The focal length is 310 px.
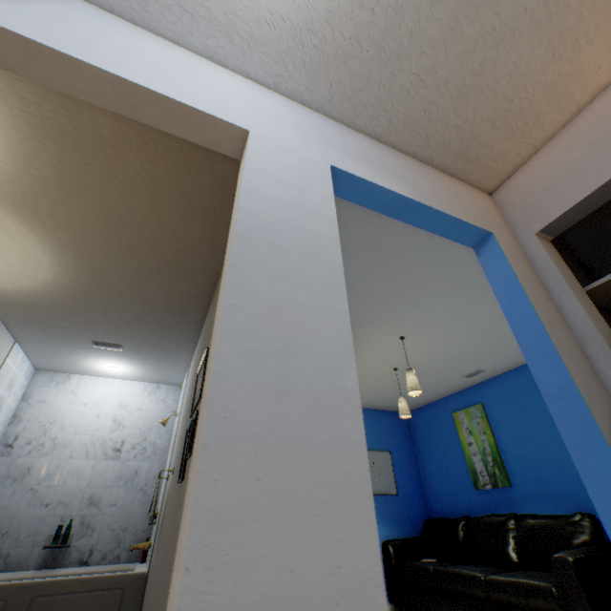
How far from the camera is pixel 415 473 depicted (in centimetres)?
498

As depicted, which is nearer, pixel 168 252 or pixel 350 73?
pixel 350 73

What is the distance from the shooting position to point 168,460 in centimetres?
338

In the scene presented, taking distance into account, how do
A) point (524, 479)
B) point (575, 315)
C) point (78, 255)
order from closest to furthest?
point (575, 315)
point (78, 255)
point (524, 479)

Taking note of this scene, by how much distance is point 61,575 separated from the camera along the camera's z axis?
2816 mm

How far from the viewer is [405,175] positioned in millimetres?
1436

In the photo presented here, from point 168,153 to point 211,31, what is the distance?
1.87 ft

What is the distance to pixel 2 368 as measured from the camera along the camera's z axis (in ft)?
9.52

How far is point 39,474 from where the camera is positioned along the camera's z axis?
315 centimetres

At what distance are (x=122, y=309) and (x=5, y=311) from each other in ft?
3.26

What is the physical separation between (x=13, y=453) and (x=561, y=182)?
16.5ft

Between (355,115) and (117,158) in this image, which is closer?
(355,115)

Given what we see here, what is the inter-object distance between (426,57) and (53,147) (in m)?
1.76

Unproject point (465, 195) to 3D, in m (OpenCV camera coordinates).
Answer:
(0.85, -0.59, 1.63)

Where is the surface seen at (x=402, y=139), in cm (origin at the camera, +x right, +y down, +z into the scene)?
(48, -82, 151)

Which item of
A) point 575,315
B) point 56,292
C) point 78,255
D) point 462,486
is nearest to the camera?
point 575,315

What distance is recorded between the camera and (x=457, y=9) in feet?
3.69

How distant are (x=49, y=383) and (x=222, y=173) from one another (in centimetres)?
362

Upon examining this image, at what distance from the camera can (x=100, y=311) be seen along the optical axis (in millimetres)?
2664

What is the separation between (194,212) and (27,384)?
10.9ft

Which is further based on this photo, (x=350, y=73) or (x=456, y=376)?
(x=456, y=376)

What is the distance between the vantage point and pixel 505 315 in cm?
135

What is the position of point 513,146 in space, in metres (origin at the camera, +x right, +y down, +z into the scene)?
(1.06, -0.81, 1.56)
